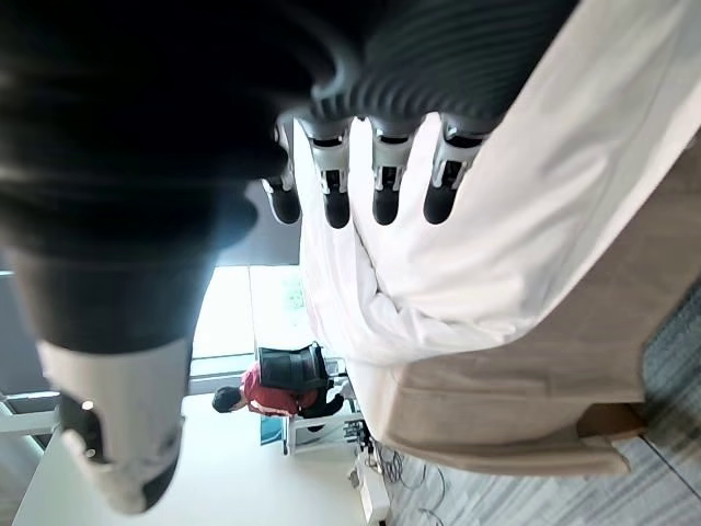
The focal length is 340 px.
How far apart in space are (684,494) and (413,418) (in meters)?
0.549

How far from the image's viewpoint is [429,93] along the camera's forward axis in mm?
78

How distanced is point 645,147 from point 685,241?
17.4 cm

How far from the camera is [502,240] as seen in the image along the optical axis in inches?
11.17

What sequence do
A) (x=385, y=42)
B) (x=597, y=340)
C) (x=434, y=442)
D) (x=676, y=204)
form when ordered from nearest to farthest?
(x=385, y=42) < (x=676, y=204) < (x=597, y=340) < (x=434, y=442)

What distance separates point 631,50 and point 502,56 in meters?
0.227

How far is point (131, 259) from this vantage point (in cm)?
6.0

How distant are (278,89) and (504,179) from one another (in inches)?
9.83

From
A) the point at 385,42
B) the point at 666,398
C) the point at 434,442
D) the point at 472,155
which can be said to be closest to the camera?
the point at 385,42

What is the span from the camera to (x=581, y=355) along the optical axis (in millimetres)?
436

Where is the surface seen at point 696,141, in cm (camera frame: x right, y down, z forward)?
(30.4, -11.7, 28.6)

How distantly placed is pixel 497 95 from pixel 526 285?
23.9 centimetres

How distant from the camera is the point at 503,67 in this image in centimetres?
7.3

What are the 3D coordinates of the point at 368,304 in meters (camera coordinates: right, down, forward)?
(0.038, 0.027, 0.389)

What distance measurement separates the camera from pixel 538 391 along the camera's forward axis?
45.6cm

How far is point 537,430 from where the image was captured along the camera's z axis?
21.95 inches

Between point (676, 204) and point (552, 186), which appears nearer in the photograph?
point (552, 186)

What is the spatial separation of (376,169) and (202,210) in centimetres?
9.2

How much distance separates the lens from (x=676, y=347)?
2.016 ft

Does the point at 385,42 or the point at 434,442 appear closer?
the point at 385,42

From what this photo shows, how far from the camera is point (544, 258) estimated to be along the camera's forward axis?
0.912ft

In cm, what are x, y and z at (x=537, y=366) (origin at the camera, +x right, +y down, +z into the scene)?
(25.6, 10.9, 44.0)

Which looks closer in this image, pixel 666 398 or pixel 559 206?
pixel 559 206
